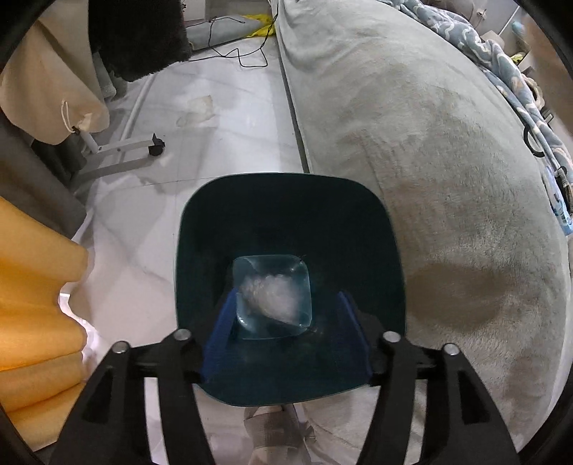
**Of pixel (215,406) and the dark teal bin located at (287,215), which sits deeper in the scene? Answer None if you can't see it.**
Pixel (215,406)

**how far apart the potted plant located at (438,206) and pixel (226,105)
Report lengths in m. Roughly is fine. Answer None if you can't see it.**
None

